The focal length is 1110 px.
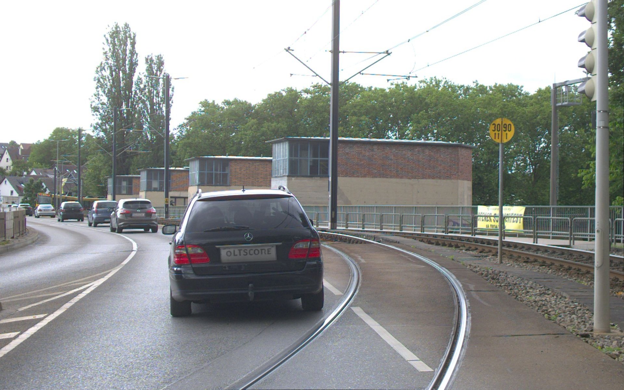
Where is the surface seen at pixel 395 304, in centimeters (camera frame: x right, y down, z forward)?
(113, 149, 1476)

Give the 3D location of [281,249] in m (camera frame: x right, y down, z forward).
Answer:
(-0.28, 0.58, 11.24)

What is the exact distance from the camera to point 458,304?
47.7 ft

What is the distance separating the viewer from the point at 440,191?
7395 centimetres

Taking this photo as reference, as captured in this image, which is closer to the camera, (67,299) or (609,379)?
(609,379)

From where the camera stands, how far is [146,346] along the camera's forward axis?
1144 centimetres

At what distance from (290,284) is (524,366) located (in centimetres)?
278

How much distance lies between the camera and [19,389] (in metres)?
8.90

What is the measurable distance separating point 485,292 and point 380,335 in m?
4.86

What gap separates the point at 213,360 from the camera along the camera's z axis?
10.1 meters

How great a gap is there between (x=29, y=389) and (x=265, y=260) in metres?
3.02

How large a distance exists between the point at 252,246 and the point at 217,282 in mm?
495

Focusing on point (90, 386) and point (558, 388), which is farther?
point (90, 386)

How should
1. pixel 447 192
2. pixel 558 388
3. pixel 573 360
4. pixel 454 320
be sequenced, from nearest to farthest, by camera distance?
pixel 558 388, pixel 573 360, pixel 454 320, pixel 447 192

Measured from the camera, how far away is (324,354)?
10.3 m

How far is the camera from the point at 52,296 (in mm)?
18912

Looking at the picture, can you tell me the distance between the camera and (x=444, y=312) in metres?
13.6

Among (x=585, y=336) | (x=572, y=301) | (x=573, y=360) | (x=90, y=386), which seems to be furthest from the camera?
(x=572, y=301)

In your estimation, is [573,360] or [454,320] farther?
[454,320]

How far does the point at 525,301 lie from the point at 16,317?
23.0ft

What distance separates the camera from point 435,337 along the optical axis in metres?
11.4

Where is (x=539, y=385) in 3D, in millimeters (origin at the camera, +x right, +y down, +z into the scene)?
(1742, 1464, 8431)

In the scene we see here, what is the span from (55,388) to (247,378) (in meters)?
1.54
